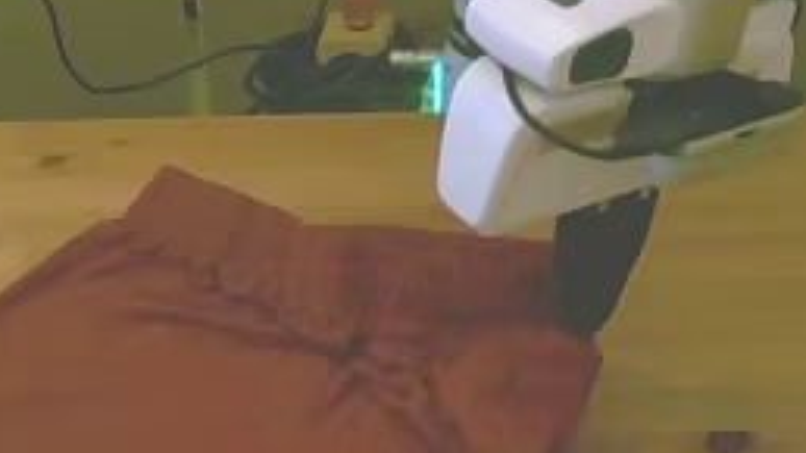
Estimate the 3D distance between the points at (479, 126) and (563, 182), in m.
0.056
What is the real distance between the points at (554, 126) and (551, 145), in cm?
1.0
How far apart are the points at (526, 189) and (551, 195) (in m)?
0.018
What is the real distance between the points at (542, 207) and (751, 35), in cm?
13.4
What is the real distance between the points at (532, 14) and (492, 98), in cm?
4.0
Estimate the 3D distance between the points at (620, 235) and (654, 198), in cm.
2.6
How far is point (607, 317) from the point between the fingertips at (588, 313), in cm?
1.2
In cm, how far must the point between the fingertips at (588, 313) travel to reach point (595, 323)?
1.2
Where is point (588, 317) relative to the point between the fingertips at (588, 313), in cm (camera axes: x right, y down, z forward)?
-0.4, 0.0, -1.8
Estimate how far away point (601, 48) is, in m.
0.509
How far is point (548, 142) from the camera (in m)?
0.548
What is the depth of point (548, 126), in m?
0.543
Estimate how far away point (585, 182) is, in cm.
57.3
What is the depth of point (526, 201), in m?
0.557
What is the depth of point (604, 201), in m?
0.601
